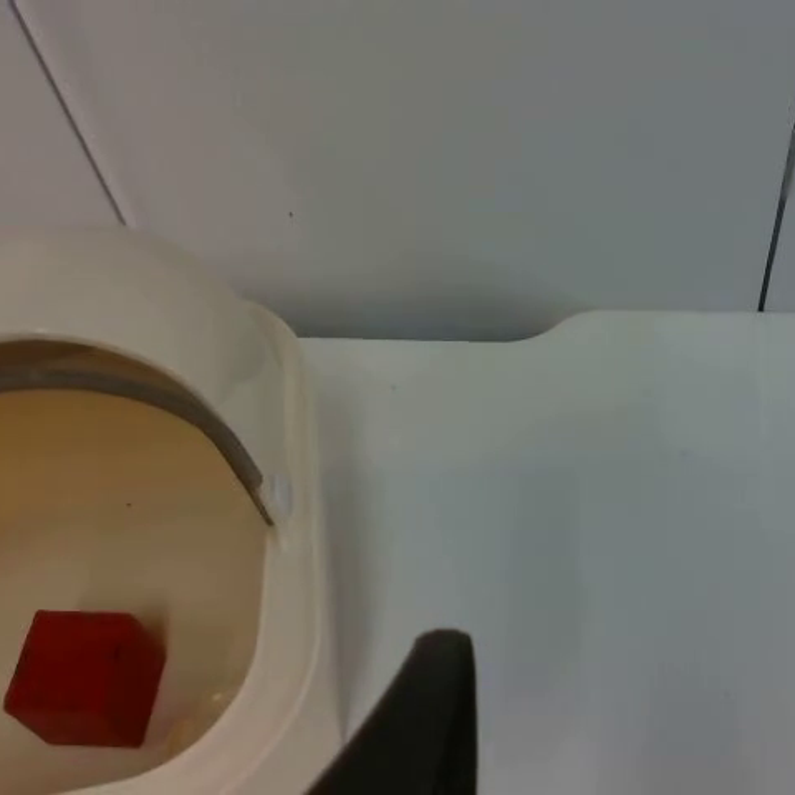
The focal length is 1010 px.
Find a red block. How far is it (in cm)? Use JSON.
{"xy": [88, 669], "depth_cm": 48.4}
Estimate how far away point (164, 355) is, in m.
0.352
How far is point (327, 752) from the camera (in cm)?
46.3
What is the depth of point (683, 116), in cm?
53.4
